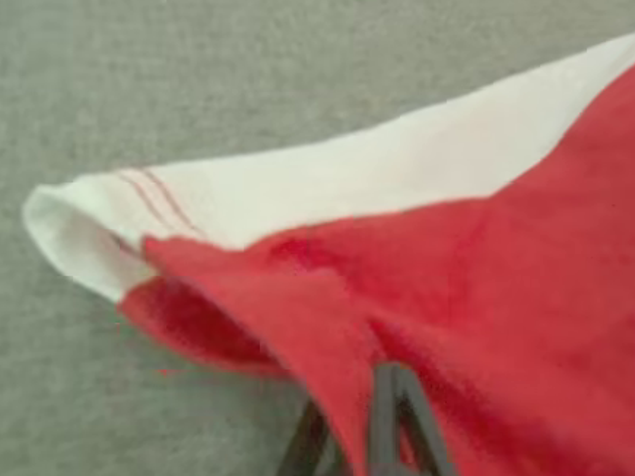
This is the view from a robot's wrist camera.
Estimate the distance that separates the spot at column 262, row 396 and the spot at column 333, row 181. (in millimeters)
43 millimetres.
Determine the distance from the spot at column 437, row 143 to the spot at column 359, row 202. (in millimeters)
22 millimetres.
Depth of the spot at column 262, row 396 from the viewer? (in millimeters)
102 millimetres.
The spot at column 359, row 202: more than 77 millimetres from the lens or not?
Yep.
camera to the spot at column 114, row 355 distance pls
(in millimeters)
103 millimetres.
